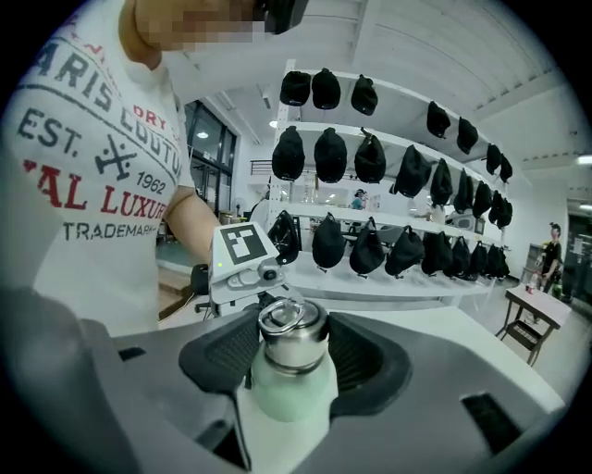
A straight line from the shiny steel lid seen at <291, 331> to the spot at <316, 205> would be 59.5 cm long.
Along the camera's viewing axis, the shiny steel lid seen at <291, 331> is 9.2 cm out.
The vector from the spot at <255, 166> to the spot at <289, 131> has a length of 647.8 cm.
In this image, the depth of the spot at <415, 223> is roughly 58.6 cm.
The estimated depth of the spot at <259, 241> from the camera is 18.4 cm.
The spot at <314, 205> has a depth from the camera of 62.8 cm.
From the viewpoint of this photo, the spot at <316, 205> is 62.8 cm away.
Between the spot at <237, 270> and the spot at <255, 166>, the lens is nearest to the spot at <237, 270>.
